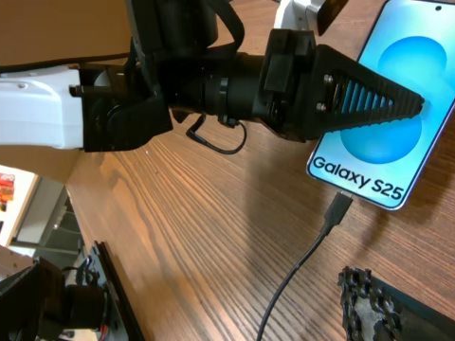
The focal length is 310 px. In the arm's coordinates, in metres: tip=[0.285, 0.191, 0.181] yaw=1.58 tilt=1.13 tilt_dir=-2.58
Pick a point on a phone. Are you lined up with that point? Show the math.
Phone: pixel (428, 36)
Going straight down, the gripper lands at: (400, 303)
Gap right in the image ~ 0.072 m
Gap up in the image ~ 0.166 m
Image right, in the arm's axes = (cos(yaw), sin(yaw)) = (cos(1.58), sin(1.58)) = (-0.009, 1.000)
Image up, in the arm's axes = (-sin(yaw), cos(yaw)) = (-1.000, -0.009)
Move = gap right * image right + gap up * image up = 0.072 * (-0.009, 1.000) + 0.166 * (-1.000, -0.009) = (-0.167, 0.071) m
Target = tip + move = (0.285, 0.191) + (-0.167, 0.071) = (0.118, 0.262) m
Distance to move = sqrt((-0.167)**2 + 0.071**2) = 0.181 m
Lined up (within 0.02 m)? 0.181 >= 0.02, so no
